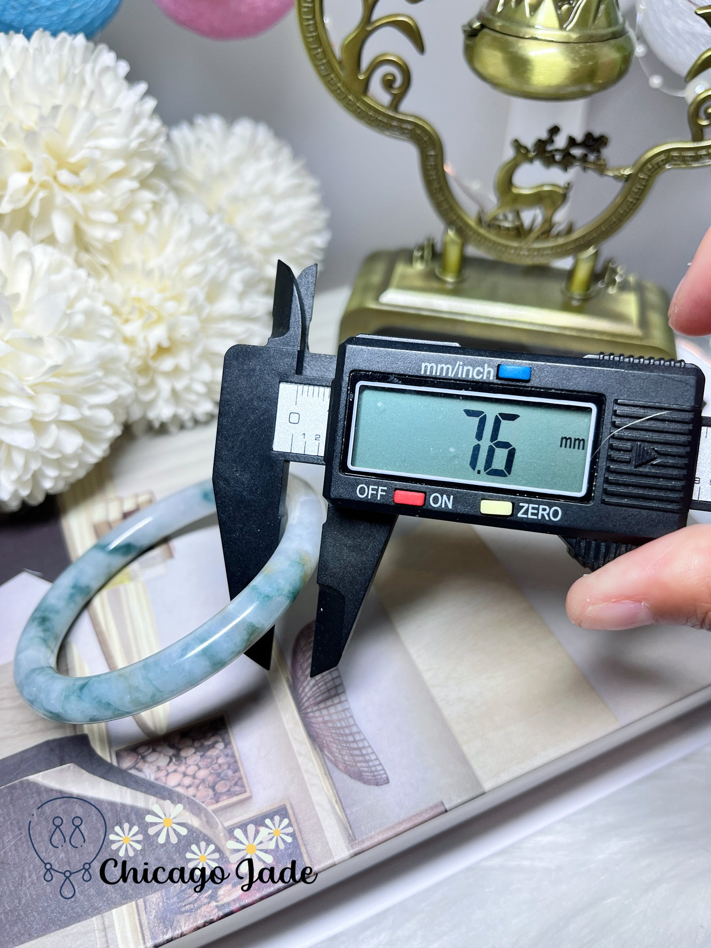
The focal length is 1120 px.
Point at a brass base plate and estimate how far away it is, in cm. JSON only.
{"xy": [505, 307], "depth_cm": 27.2}
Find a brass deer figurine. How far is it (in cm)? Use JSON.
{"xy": [525, 195], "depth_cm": 26.4}
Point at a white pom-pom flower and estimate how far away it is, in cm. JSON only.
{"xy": [182, 309], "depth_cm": 24.9}
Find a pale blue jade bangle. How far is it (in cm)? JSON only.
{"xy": [182, 651], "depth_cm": 19.7}
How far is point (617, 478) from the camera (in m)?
0.203
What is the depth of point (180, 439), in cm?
27.2
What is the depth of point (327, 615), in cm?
21.4
